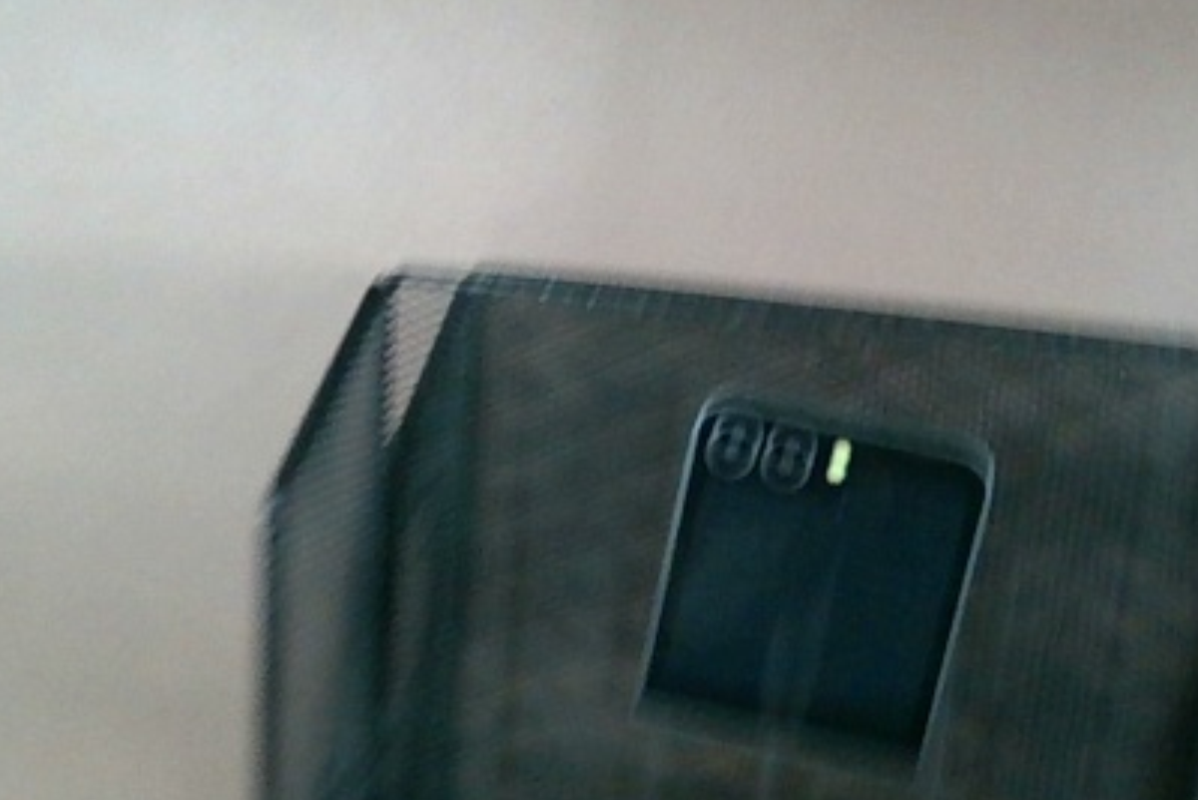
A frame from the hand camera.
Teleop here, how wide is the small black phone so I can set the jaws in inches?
roughly 2.7 inches

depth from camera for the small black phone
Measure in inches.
Depth: 11.0 inches.

